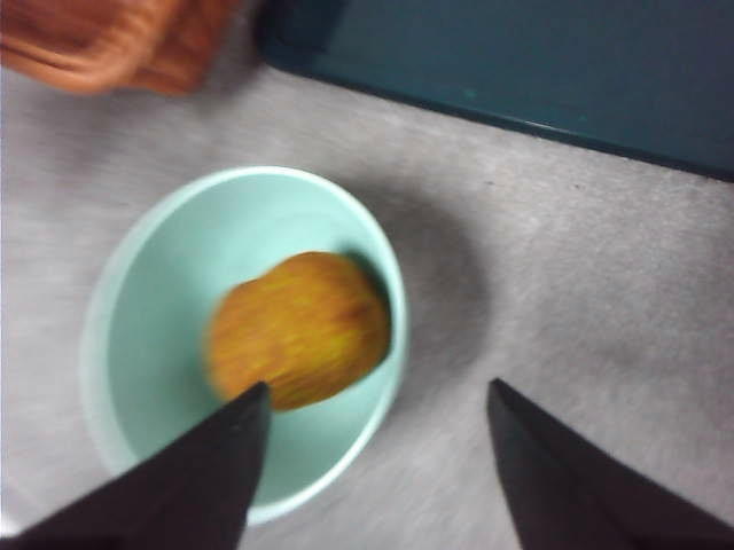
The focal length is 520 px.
Q1. sideways move needed to align with the bowl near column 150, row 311? Roughly is fine. Reply in plain English.
A1. Roughly 90 mm to the left for the bowl.

Q2. how far the yellow-brown fruit from gripper fingers
Roughly is fine. Reply in plain English.
A2. Around 64 mm to the yellow-brown fruit.

Q3. What is the depth gap between the gripper fingertips and the bowl, along the approach direction only? Roughly is fine. Reply in plain English.
A3. Around 82 mm forward.

